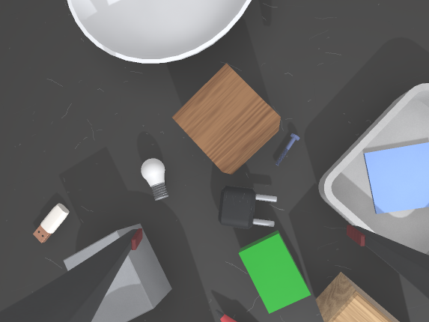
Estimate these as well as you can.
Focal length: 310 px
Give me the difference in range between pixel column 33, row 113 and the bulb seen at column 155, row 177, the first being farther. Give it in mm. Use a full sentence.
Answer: Depth-wise, pixel column 33, row 113 exceeds the bulb seen at column 155, row 177 by 44mm.
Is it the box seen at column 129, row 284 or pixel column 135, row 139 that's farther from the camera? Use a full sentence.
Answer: Of the box seen at column 129, row 284 and pixel column 135, row 139, the more distant from the viewpoint is pixel column 135, row 139.
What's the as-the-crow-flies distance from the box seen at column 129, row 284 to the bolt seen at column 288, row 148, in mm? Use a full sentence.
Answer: Measured in 3D, the distance from the box seen at column 129, row 284 to the bolt seen at column 288, row 148 is 156mm.
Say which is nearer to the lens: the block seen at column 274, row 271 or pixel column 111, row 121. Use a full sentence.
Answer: Comparing how far the block seen at column 274, row 271 and pixel column 111, row 121 are from the camera, the nearer is the block seen at column 274, row 271.
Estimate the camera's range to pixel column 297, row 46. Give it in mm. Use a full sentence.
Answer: Pixel column 297, row 46 is at a depth of 249mm.
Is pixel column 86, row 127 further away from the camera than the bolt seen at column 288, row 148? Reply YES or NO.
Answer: YES
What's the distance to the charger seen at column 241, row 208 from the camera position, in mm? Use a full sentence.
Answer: In camera coordinates, the charger seen at column 241, row 208 has a depth of 228mm.
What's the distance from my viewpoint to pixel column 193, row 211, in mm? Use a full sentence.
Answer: From the viewpoint of this photo, pixel column 193, row 211 is 254mm away.
